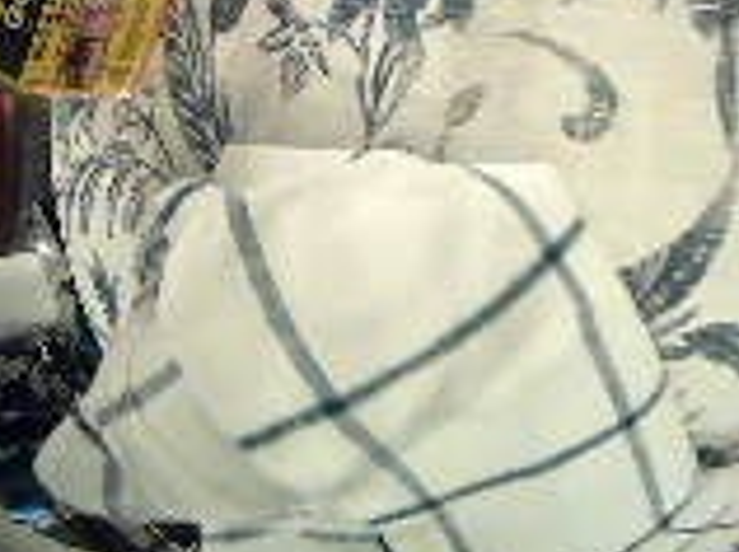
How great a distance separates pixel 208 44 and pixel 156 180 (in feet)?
0.24

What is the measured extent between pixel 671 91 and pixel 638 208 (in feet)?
0.12

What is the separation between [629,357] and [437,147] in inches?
3.26

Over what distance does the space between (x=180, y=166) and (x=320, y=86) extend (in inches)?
3.23

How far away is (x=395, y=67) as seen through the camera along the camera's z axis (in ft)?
0.32

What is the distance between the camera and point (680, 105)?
73 millimetres

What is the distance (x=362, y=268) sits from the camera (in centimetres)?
7.5

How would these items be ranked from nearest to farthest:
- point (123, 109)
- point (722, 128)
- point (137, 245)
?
1. point (722, 128)
2. point (123, 109)
3. point (137, 245)

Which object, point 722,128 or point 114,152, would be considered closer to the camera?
point 722,128

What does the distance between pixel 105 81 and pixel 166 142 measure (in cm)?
4.3

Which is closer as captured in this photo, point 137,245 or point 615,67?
point 615,67

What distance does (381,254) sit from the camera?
2.96 inches

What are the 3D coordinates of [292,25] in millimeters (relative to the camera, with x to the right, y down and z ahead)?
(-32, -86, 105)

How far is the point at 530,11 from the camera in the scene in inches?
3.00

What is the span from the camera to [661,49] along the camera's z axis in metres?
0.07

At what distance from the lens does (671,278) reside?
0.10 meters

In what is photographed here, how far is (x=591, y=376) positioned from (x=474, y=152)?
7.1cm

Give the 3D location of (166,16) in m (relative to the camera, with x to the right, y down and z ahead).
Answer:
(-0.103, -0.106, 0.124)

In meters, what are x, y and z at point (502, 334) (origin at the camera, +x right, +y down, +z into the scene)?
(0.027, 0.014, 0.078)

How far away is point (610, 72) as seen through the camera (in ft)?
0.25

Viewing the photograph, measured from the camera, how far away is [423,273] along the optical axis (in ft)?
0.25

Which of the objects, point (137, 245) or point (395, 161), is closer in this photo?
point (395, 161)

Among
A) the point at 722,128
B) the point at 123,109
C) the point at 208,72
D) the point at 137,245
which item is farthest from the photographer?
the point at 137,245
